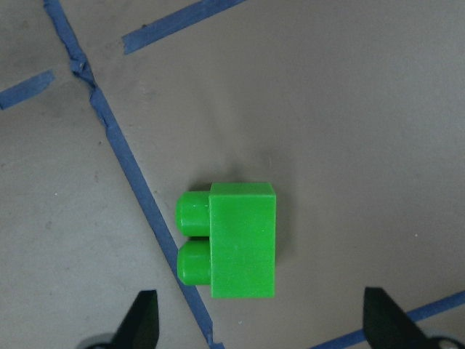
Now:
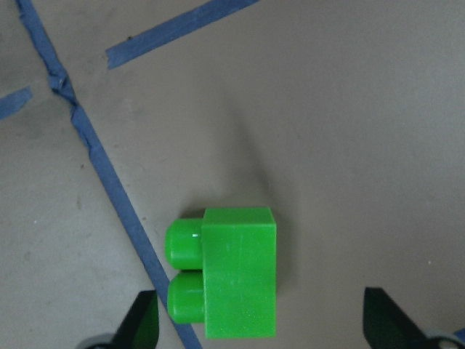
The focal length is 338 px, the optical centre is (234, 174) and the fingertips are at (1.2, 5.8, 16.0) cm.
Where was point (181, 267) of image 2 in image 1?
[190, 234]
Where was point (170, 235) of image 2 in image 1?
[180, 206]
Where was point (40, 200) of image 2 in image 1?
[61, 174]
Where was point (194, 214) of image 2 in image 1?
[201, 187]
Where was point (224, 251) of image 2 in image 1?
[229, 220]
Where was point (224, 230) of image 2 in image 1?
[229, 201]
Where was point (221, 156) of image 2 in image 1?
[227, 135]
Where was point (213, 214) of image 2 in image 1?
[219, 188]
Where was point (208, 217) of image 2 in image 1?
[214, 191]
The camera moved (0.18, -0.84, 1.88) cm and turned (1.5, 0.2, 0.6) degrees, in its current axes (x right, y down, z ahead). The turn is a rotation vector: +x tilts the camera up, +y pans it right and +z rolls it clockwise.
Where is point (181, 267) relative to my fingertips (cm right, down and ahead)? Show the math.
Same point in image 1: (190, 234)
Lens distortion: small
Without the rotation = (190, 234) rotated by (-1.5, -0.2, -0.6) degrees = (189, 244)
Disparity in y = 244 - 267 = -23 px
Pixels from centre = 244 - 174 = 70 px
Depth = (focal length * move down - pixels from centre * move ahead) / disparity = (338 * (-0.84) - 70 * 1.88) / (-23) = (-283.92 - 131.6) / (-23) = -415.52 / (-23) = 18.1 cm
Right of the camera = (x - centre x) * depth / focal length = (181 - 234) * 18.1 / 338 = -2.8 cm
Down from the camera = (y - centre y) * depth / focal length = (267 - 174) * 18.1 / 338 = 5.0 cm
Offset = (right, down, depth) - fingertips = (-2.8, 5.0, 18.1) - (1.2, 5.8, 16.0) = (-4.0, -0.8, 2.1) cm
Between the fingers? no
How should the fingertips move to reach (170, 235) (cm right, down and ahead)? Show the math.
Same point in image 1: (180, 206)
Lens distortion: small, but the shift is too small to rely on once the turn is undone
Estimated depth ~ 17.6 cm
Right of the camera = (x - centre x) * depth / focal length = (170 - 234) * 17.6 / 338 = -3.3 cm
Down from the camera = (y - centre y) * depth / focal length = (235 - 174) * 17.6 / 338 = 3.2 cm
Offset = (right, down, depth) - fingertips = (-3.3, 3.2, 17.6) - (1.2, 5.8, 16.0) = (-4.5, -2.6, 1.6) cm
Between the fingers? no
